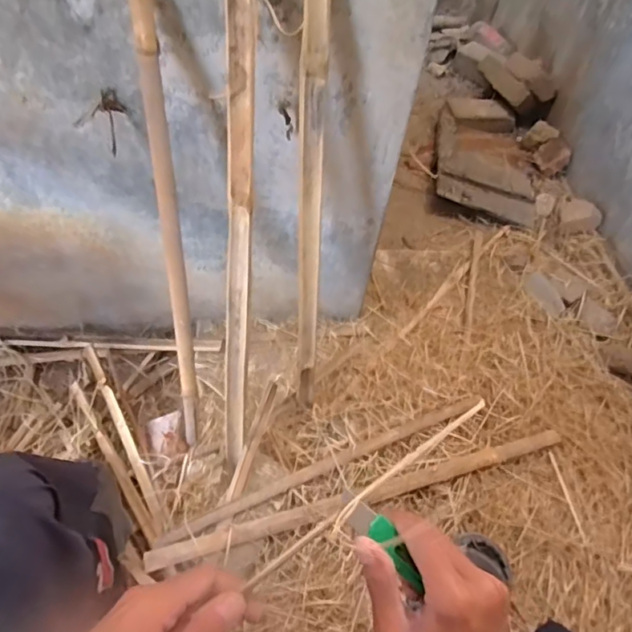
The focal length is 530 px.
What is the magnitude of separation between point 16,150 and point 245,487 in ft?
2.126

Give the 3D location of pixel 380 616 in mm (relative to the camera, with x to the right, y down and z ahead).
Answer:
(43, 199, 351)

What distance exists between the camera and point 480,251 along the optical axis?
4.404 ft

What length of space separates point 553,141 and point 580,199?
0.653 feet

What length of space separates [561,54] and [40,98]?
1.510 m

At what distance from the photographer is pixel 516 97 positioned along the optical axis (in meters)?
1.596

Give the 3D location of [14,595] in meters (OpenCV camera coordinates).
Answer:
(-0.245, 0.227, 0.430)

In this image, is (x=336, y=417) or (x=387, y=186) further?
(x=336, y=417)

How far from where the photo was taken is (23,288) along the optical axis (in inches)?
41.66

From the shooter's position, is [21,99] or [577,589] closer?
[21,99]

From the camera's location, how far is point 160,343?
116.3 cm

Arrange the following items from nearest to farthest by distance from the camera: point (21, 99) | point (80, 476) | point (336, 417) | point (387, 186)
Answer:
point (80, 476)
point (21, 99)
point (387, 186)
point (336, 417)

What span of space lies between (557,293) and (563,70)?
0.773 metres

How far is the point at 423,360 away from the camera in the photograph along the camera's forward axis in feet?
3.735

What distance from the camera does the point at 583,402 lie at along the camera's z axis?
3.677 ft

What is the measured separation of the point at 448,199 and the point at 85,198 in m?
0.945

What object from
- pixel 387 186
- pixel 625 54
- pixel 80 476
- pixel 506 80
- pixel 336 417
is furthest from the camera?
pixel 506 80

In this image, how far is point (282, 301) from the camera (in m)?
1.133

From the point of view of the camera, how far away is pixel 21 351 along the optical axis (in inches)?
43.99

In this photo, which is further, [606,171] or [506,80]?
[506,80]

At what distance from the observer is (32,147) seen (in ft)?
2.574

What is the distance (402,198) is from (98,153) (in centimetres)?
89.1

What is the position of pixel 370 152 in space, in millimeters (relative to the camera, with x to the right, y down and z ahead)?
(86, -260, 842)
